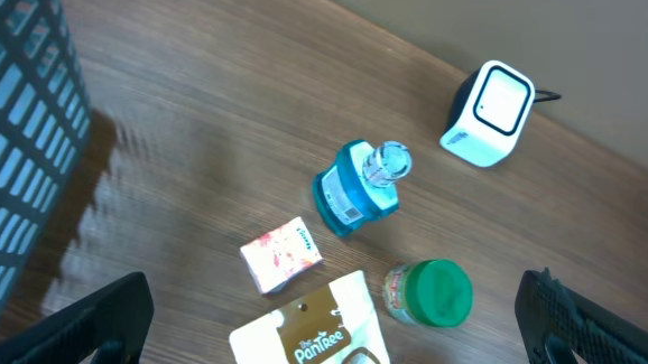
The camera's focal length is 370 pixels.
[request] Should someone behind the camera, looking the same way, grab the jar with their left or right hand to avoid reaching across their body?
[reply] right
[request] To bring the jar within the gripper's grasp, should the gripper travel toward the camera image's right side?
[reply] yes
